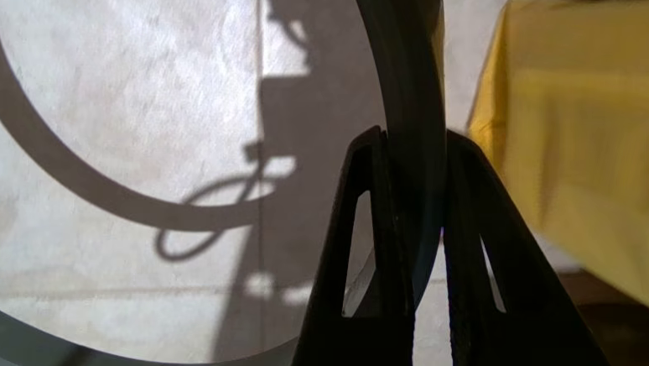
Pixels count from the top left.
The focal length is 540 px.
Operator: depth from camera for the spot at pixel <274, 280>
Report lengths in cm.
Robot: 43.0
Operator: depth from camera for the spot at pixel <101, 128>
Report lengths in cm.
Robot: 38.2
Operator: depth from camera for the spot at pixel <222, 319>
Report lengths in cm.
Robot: 43.6
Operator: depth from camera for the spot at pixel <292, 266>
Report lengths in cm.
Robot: 42.7
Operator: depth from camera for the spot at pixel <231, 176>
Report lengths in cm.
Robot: 40.1
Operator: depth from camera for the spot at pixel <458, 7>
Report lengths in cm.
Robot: 38.0
